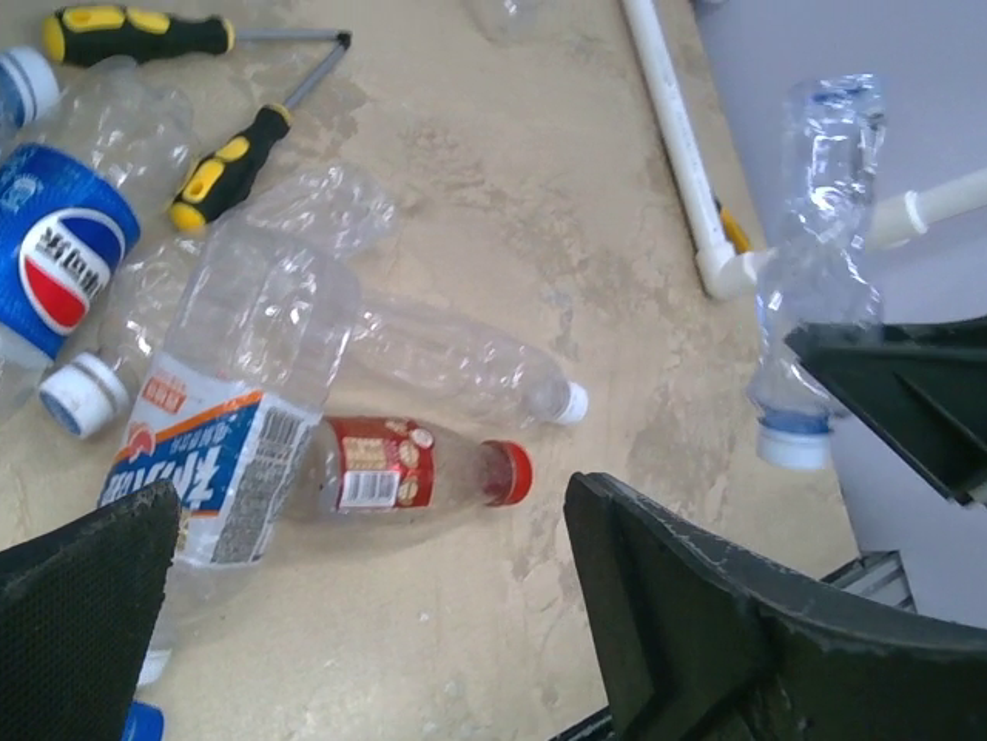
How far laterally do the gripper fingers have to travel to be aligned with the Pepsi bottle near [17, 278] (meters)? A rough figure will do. 0.15 left
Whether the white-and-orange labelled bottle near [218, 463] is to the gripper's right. no
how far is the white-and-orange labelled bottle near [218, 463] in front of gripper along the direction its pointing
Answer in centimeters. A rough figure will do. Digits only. 6
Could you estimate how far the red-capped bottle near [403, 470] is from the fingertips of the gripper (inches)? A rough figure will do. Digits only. 7
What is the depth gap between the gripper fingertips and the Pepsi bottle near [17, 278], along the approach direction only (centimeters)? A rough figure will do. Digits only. 12
